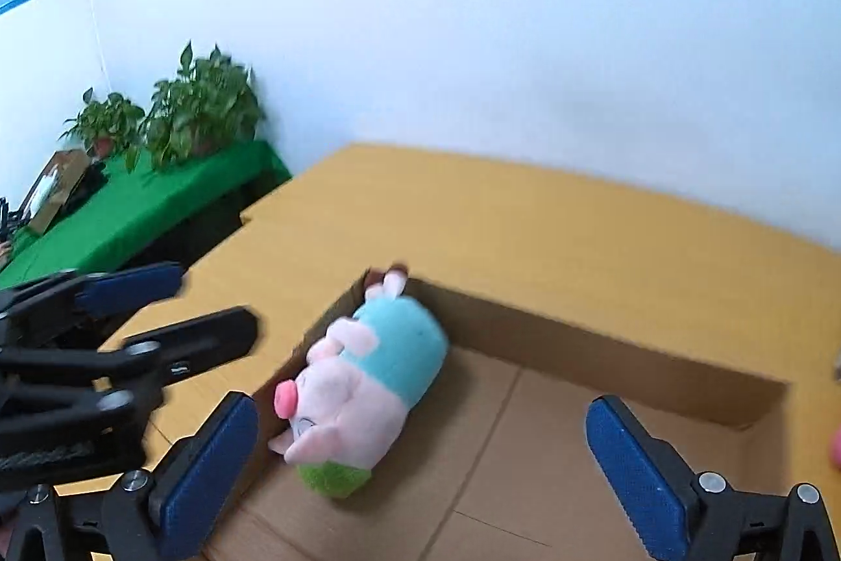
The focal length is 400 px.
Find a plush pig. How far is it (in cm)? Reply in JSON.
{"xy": [362, 389], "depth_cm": 29.9}
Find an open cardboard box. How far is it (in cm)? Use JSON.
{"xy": [590, 350], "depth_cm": 34.3}
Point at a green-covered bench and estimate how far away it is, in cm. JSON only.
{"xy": [123, 220], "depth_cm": 86.5}
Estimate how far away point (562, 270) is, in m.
0.534
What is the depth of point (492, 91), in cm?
75.2
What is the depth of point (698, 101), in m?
0.544
